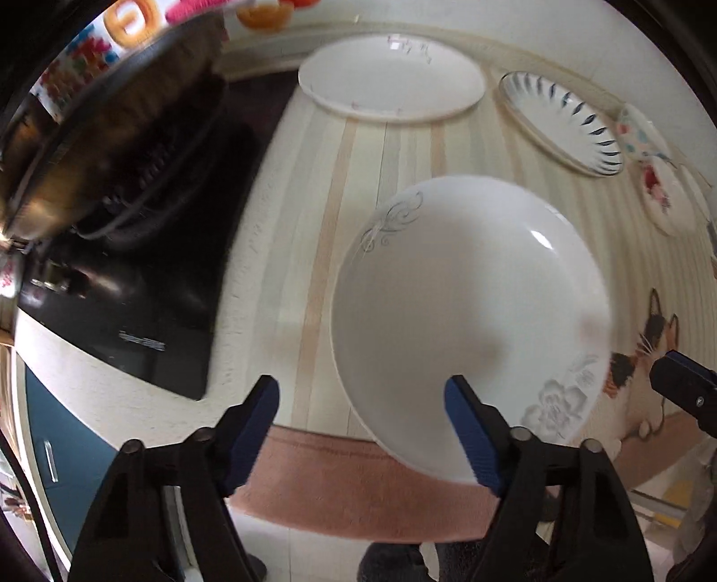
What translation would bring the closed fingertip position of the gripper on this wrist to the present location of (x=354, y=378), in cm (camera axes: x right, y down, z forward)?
(-0.3, 0.9, 2.2)

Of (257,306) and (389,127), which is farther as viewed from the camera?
(389,127)

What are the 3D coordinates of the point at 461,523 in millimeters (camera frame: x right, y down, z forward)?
(67, 145, 128)

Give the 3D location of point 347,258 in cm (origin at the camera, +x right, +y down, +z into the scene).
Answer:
(-0.8, -2.7, 16.8)

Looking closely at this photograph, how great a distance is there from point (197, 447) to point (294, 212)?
0.16m

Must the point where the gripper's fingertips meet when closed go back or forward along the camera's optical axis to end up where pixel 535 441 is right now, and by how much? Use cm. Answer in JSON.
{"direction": "back", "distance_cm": 6.8}

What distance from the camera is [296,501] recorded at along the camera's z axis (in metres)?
0.14

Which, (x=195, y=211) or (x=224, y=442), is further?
(x=195, y=211)

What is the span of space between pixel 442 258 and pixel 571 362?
0.12 metres

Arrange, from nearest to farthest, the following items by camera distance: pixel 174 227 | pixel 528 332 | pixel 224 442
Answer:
pixel 224 442 < pixel 528 332 < pixel 174 227

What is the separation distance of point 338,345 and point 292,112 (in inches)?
8.69

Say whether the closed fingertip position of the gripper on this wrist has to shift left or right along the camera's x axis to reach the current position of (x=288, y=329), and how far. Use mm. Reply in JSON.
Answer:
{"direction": "left", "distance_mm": 43}

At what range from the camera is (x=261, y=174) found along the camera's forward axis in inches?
7.68

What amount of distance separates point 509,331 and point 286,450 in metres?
0.16

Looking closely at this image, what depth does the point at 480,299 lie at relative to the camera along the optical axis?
6.40 inches

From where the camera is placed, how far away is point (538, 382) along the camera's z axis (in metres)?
0.15

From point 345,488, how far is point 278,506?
4.8 centimetres

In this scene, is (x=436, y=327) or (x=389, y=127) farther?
(x=389, y=127)

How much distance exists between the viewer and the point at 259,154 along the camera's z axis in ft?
0.65

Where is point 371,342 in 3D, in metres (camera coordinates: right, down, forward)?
(0.006, 0.023, 0.160)

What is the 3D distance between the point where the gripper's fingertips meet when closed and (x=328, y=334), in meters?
0.04

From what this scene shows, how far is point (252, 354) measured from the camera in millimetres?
161

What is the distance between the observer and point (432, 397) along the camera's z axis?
15.1 cm

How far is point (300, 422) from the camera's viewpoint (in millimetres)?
151

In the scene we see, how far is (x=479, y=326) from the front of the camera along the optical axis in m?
0.16

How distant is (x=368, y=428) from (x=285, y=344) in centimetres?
6.9

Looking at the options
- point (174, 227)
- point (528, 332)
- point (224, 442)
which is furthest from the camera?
point (174, 227)
